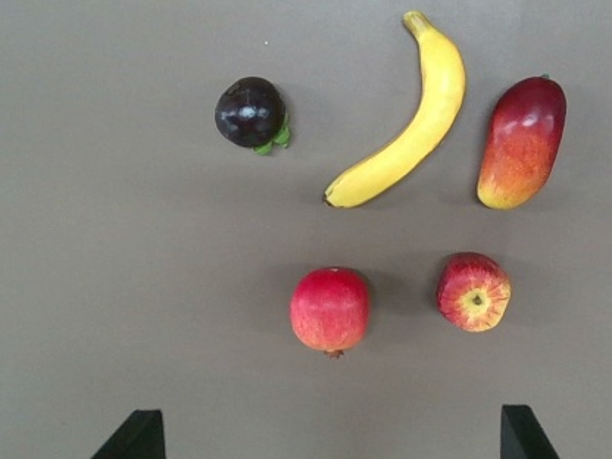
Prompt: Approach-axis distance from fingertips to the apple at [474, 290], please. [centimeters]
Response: 34.5 cm

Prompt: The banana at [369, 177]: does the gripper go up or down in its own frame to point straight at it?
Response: up

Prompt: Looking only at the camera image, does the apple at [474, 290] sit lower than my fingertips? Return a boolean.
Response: false

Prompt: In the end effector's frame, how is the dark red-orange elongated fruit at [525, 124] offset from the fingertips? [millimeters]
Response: right 139 mm; up 102 mm; forward 326 mm

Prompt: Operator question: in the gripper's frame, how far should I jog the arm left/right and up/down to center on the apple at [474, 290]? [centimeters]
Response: right 10.1 cm; down 4.5 cm

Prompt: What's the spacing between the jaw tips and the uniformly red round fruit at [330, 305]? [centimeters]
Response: 35.5 cm

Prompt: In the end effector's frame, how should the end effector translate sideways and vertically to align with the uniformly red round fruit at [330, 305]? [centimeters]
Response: left 2.8 cm; down 5.9 cm

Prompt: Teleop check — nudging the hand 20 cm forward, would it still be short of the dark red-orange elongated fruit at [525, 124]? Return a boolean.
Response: true

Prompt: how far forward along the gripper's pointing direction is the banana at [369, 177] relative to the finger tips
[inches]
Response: 13.9 in

